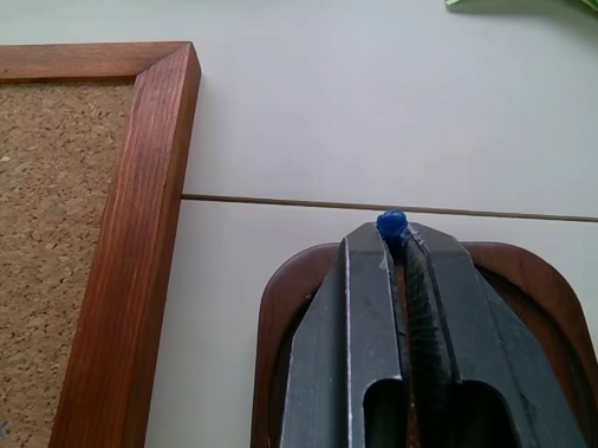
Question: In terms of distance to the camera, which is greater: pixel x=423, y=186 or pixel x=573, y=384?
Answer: Pixel x=423, y=186.

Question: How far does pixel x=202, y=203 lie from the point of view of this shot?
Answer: 151 mm.

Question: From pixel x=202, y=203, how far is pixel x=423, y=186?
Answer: 72 mm.

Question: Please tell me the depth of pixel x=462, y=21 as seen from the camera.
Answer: 186 mm.

